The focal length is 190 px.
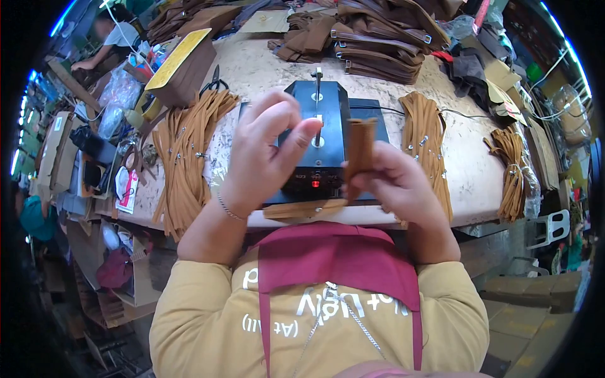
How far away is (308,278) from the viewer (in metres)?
0.21

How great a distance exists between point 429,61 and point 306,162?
2.746 feet

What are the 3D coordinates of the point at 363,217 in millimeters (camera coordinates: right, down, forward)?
(131, 73, 440)

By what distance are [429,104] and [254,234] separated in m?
0.64

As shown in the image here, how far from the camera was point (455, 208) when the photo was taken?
0.46m

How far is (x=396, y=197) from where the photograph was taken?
202mm

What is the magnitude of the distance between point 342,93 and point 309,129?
21.7 centimetres

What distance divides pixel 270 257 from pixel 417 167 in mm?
216

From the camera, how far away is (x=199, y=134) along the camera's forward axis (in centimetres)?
45.4

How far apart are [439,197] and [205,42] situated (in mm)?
905

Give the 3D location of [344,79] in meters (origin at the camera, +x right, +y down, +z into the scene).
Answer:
(0.117, -0.342, 0.548)

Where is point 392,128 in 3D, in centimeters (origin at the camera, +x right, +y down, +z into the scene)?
(24.6, -16.9, 50.8)

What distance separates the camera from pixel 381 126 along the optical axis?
0.49 meters

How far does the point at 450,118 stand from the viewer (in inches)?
20.90

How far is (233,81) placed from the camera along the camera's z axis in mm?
549

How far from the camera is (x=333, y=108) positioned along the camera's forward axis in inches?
12.54

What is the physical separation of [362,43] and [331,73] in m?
0.15

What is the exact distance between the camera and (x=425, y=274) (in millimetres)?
257
